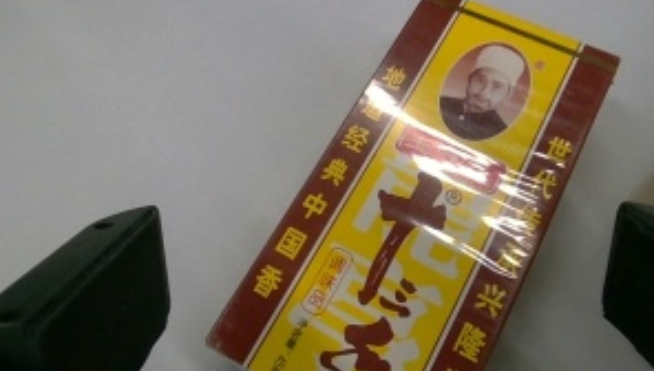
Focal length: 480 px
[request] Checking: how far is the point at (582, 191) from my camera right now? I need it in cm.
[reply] It's about 14.2 cm away.
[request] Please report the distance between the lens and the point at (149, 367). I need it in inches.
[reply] Close to 5.3 in.
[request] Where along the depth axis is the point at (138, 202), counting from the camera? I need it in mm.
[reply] It's roughly 153 mm from the lens.
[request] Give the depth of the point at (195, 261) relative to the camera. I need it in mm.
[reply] About 144 mm from the camera.
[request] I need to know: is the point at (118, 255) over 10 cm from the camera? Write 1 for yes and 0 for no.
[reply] 0
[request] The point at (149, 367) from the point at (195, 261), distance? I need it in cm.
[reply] That's roughly 3.1 cm.
